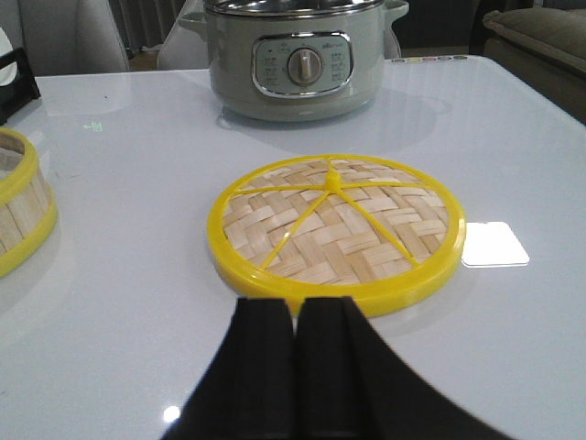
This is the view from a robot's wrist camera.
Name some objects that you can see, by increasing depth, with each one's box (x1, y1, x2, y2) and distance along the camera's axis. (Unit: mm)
yellow woven basket lid: [208, 155, 465, 316]; 345 mm
white paper card: [461, 222, 530, 268]; 383 mm
yellow woven basket: [0, 128, 57, 277]; 389 mm
gray chair: [157, 0, 400, 70]; 902 mm
gray chair: [0, 0, 129, 76]; 932 mm
brown cushion: [483, 7, 586, 76]; 1257 mm

